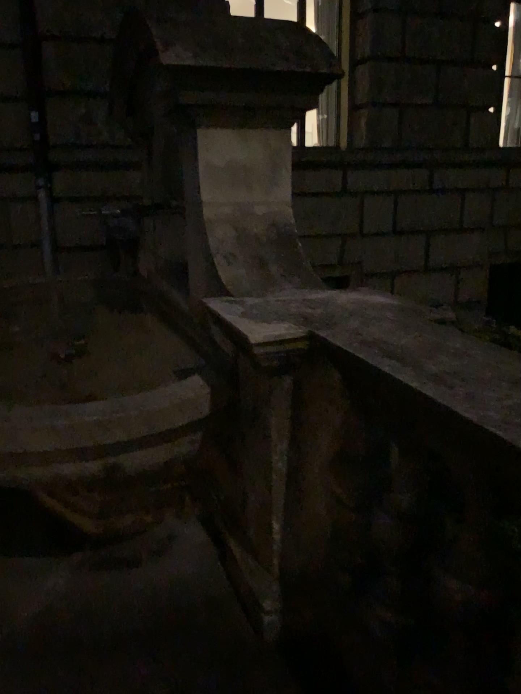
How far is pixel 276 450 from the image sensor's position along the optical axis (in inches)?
70.0

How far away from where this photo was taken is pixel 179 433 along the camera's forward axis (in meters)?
1.87

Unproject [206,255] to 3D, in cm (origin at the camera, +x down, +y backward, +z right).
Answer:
(-36, -247, -23)

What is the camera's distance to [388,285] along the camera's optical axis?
2139 millimetres

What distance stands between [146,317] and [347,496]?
2.53 meters

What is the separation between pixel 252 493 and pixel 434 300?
2.86 feet

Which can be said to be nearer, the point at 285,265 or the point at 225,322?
the point at 225,322

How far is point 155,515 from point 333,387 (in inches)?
48.6

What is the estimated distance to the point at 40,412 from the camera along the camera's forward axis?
1.70m

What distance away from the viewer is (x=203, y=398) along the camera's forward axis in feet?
6.16

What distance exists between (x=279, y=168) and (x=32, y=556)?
1.89 m

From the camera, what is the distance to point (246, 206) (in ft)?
7.87

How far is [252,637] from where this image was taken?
6.31ft

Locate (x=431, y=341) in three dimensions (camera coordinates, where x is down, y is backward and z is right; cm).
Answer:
(1, -141, 42)

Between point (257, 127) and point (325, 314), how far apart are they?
3.43ft

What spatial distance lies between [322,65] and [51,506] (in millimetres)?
2203

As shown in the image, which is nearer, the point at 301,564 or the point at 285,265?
the point at 301,564

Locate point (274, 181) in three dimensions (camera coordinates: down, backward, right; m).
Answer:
(-0.66, -2.43, 0.06)

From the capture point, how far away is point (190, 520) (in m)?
2.54

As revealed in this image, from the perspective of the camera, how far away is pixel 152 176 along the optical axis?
138 inches
